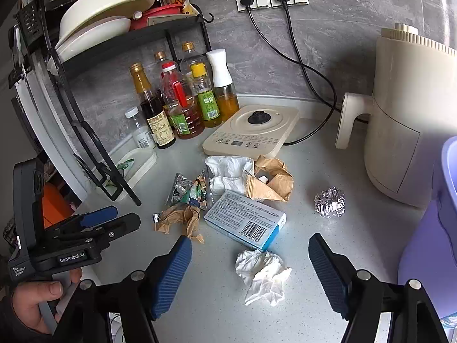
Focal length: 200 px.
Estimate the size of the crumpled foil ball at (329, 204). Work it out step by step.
Physical size ≈ 3.9 cm
Edges: (327, 189), (331, 217)
Size in pixels = √((331 − 327)² + (217 − 189)²) = 28 px
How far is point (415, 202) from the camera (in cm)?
23.0
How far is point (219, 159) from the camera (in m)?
0.309
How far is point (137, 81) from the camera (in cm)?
38.1
